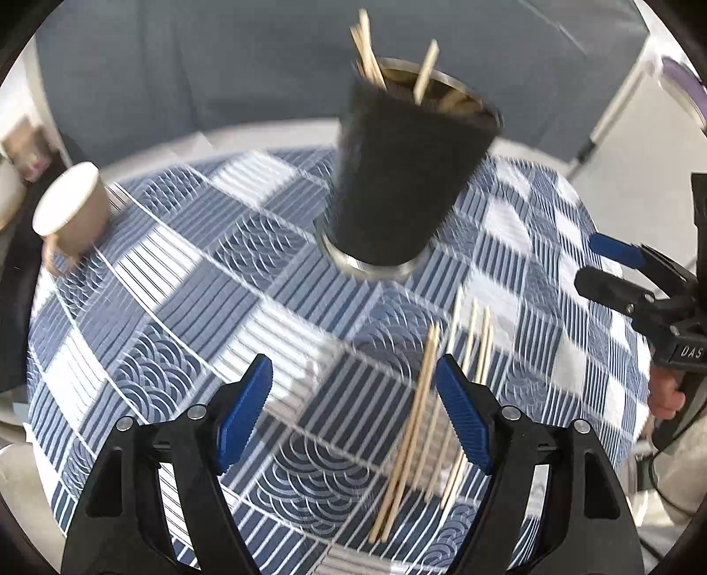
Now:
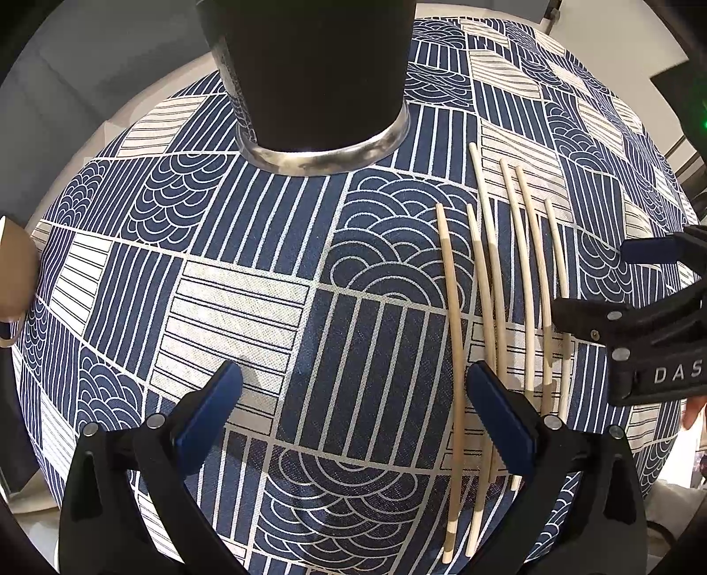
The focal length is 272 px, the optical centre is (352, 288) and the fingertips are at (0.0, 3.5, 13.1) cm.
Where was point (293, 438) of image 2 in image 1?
[305, 426]
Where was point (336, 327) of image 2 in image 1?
[349, 373]
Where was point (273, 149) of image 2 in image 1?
[338, 250]
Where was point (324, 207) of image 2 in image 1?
[358, 299]
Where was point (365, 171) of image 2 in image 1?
[388, 283]
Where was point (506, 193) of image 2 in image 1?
[468, 323]
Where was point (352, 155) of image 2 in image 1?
[383, 271]
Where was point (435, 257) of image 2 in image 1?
[414, 356]
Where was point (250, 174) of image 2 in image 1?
[316, 258]
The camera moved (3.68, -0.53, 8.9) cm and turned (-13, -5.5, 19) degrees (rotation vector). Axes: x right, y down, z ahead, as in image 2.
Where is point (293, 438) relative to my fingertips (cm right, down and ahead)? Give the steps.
In image 1: (305, 426)
Lens distortion: large, but it mostly cancels out here
Corrected for the turn = (305, 426) rotated by (13, 5.5, -19) degrees = (368, 359)
Shift in y = 359 − 438 = -79 px
Pixels from centre = 359 − 288 = 71 px
Depth = (focal length × move down − pixels from centre × move ahead) ÷ shift = (272 × (-0.53) − 71 × 8.9) ÷ (-79) = (-144.16 − 631.9) ÷ (-79) = -776.06 ÷ (-79) = 9.8 cm
Right of the camera ≈ -2.4 cm
Down from the camera ≈ 6.2 cm
From the fingertips = (right, down, depth) − fingertips = (-2.4, 6.2, 9.8) − (0.0, 3.5, 13.1) = (-2.4, 2.7, -3.3) cm
Would the fingertips close on that exact spot? maybe
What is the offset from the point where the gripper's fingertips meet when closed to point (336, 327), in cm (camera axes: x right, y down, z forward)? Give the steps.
In image 1: (349, 373)
Lens distortion: small
Corrected for the turn = (349, 373) rotated by (13, 5.5, -19) degrees = (391, 302)
Shift in x = 391 − 336 = 55 px
Pixels from centre = 391 − 352 = 39 px
Depth = (focal length × move right − pixels from centre × move ahead) ÷ shift = (272 × 3.68 − 39 × 8.9) ÷ 55 = (1000.96 − 347.1) ÷ 55 = 653.86 ÷ 55 = 11.9 cm
Right of the camera = (x − centre x) × depth ÷ focal length = (336 − 352) × 11.9 ÷ 272 = -0.7 cm
Down from the camera = (y − centre y) × depth ÷ focal length = (327 − 288) × 11.9 ÷ 272 = 1.7 cm
From the fingertips = (right, down, depth) − fingertips = (-0.7, 1.7, 11.9) − (0.0, 3.5, 13.1) = (-0.7, -1.8, -1.2) cm
Would the fingertips close on that exact spot? no
